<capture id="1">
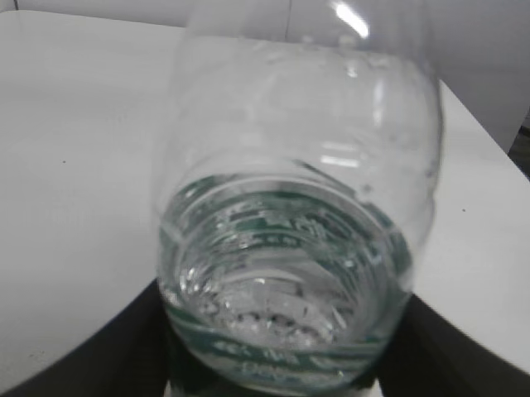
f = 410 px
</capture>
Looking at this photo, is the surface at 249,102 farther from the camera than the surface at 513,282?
Yes
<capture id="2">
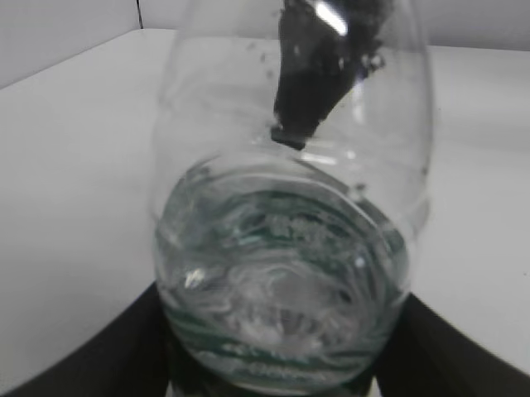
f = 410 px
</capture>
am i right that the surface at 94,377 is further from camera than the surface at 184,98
No
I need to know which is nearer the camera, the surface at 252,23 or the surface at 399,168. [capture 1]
The surface at 399,168
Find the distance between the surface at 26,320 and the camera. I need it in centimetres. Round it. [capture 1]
About 17cm
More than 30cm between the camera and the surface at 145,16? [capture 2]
Yes
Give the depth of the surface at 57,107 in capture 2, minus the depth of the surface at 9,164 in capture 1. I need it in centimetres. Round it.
12cm
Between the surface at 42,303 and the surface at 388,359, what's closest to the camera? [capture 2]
The surface at 388,359
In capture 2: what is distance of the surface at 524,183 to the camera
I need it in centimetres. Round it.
About 27cm
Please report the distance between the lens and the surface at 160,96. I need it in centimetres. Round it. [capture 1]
About 38cm
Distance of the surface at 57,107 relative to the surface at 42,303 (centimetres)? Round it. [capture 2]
About 25cm
